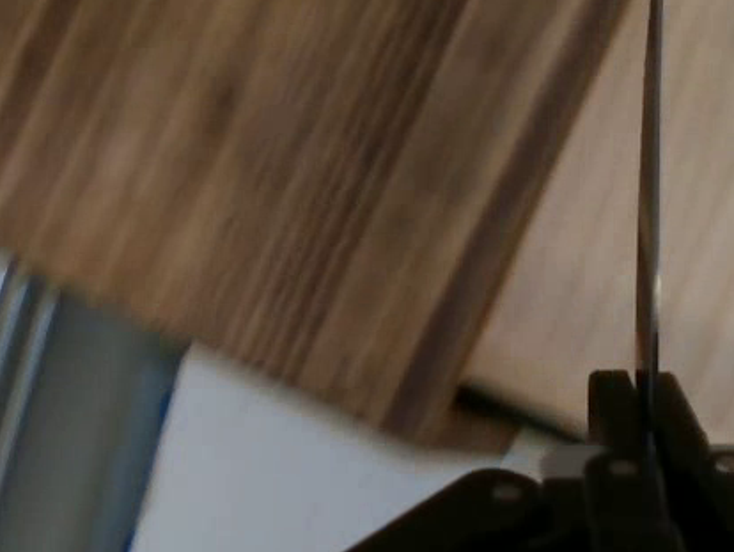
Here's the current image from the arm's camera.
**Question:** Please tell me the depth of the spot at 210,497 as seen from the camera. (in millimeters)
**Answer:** Looks like 522 mm.

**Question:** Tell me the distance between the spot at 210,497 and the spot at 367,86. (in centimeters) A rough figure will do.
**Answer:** Approximately 23 cm.

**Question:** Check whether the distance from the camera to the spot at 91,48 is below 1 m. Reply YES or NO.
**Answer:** YES

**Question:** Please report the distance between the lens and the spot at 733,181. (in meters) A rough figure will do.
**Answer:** Close to 0.46 m.

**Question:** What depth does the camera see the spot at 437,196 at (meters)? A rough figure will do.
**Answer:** I'd say 0.37 m.

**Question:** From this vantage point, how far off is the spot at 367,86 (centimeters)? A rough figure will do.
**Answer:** Around 39 cm.

